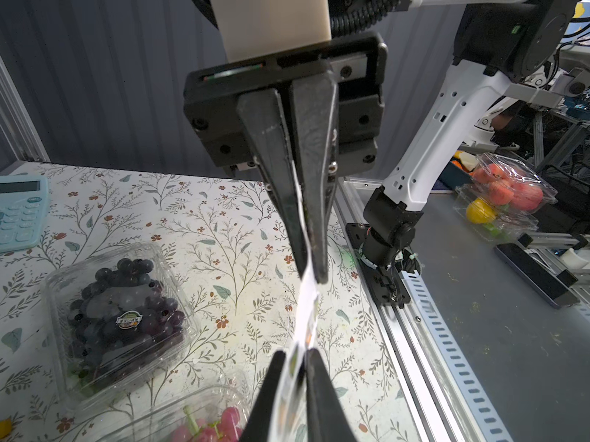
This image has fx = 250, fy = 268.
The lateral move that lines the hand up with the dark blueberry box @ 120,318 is 19.4cm to the left.
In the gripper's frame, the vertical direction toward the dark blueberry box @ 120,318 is down.
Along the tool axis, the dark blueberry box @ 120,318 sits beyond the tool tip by 13.9cm.
